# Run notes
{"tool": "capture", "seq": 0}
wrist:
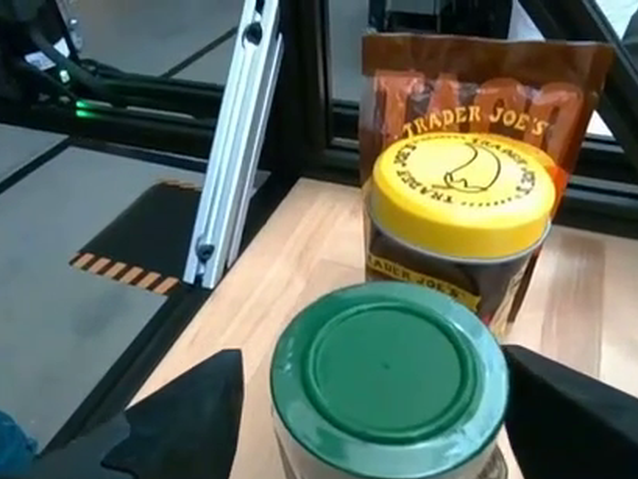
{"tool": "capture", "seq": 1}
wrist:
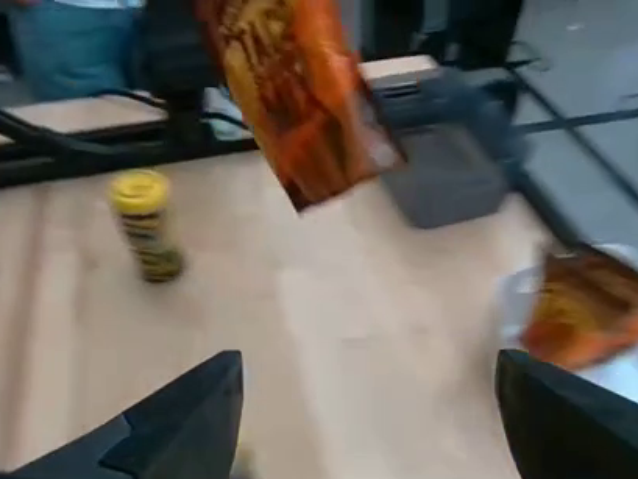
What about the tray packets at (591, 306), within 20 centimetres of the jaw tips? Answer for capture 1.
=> No.
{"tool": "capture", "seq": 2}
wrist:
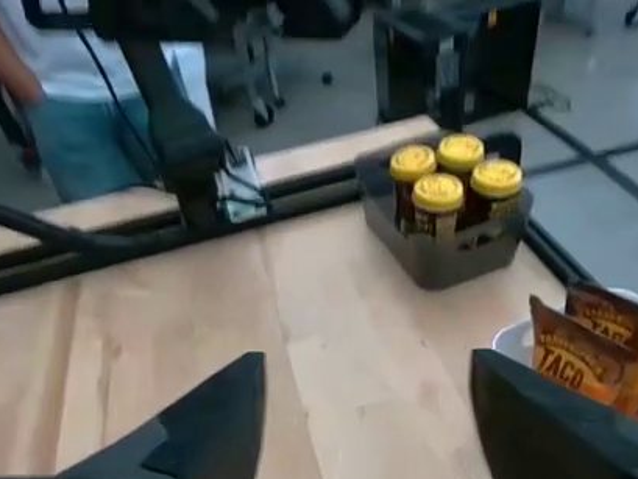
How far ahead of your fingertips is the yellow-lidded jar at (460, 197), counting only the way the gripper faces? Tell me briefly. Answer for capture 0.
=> 2.9 centimetres from the fingertips.
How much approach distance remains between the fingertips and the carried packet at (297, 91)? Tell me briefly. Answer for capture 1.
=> Close to 14.4 centimetres.
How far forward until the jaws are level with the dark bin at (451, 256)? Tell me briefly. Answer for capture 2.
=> 40.3 centimetres in the pointing direction.
